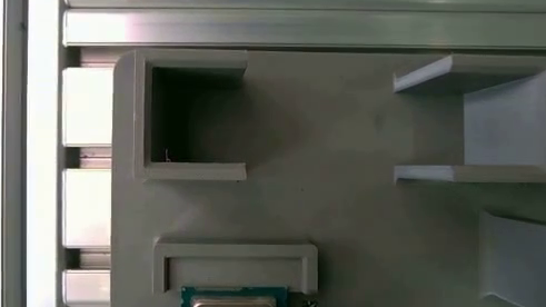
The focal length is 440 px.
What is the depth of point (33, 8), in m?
0.175
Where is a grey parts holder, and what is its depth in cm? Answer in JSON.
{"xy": [508, 91], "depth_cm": 14.5}
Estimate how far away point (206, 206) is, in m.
0.167
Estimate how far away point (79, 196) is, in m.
0.174
